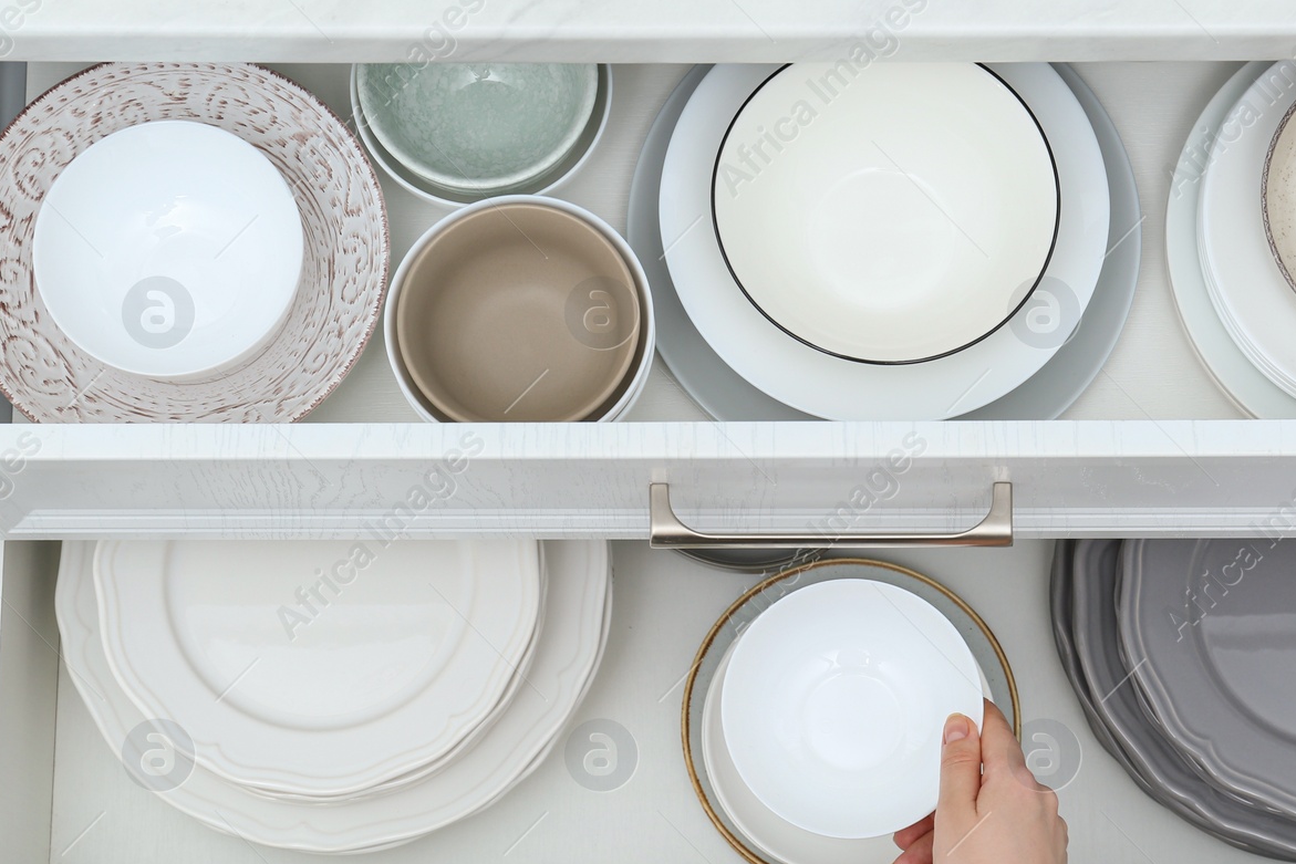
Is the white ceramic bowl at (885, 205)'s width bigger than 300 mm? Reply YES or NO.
NO.
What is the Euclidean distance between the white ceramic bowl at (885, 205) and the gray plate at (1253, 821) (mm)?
About 368 mm apart.
